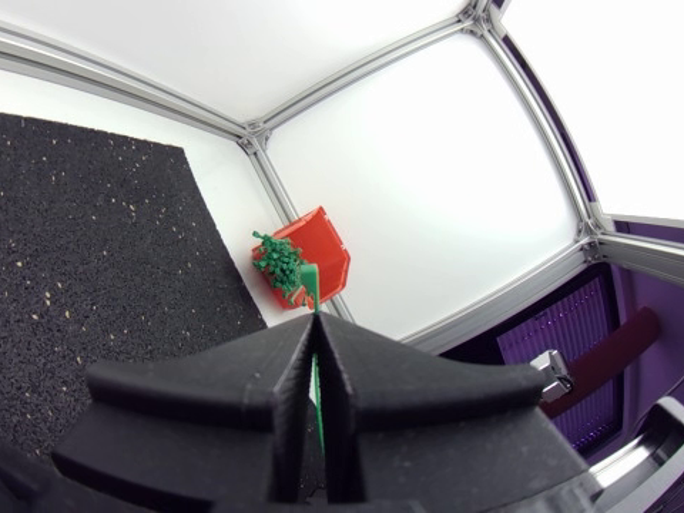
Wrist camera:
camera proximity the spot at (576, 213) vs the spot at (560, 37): spot at (560, 37)
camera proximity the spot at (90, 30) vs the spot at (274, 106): spot at (90, 30)
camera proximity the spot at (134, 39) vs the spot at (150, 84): spot at (134, 39)
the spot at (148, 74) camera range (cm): 40.1
